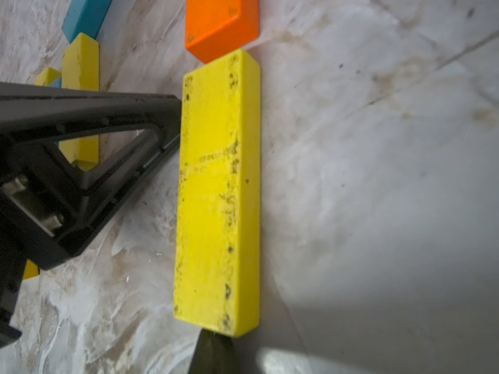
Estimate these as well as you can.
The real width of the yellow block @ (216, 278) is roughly 0.030 m.
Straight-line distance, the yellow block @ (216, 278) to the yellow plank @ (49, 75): 0.223 m.
